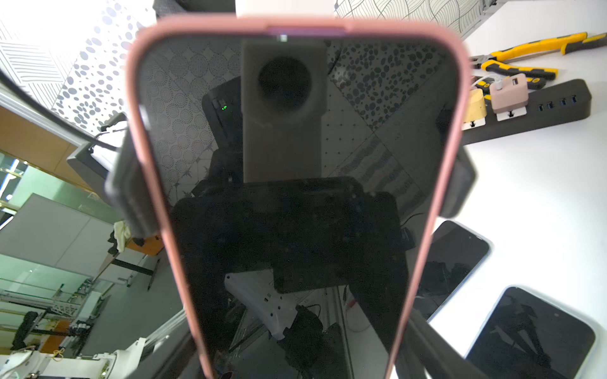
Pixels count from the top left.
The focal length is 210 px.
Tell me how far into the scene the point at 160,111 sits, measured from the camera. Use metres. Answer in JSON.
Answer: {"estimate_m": 0.047}
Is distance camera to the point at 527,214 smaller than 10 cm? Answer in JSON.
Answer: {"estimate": false}
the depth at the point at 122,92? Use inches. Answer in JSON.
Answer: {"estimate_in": 21.4}
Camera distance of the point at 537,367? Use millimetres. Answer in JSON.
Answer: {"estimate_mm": 227}
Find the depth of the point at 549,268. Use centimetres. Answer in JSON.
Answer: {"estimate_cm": 26.2}
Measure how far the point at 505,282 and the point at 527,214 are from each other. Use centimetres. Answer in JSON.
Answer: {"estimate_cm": 9.6}
